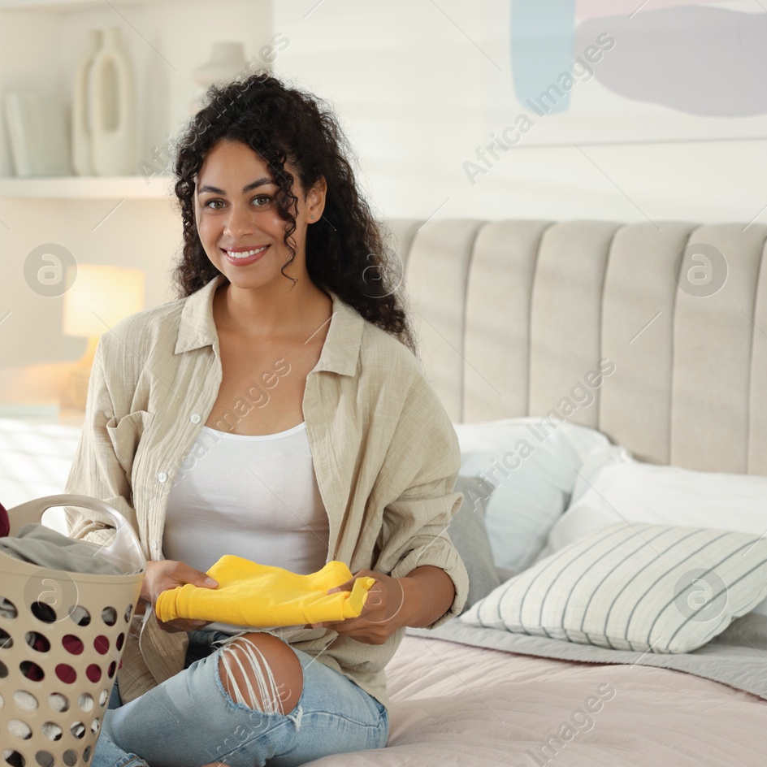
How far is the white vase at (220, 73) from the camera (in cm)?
333.2
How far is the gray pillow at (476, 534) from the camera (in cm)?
227.7
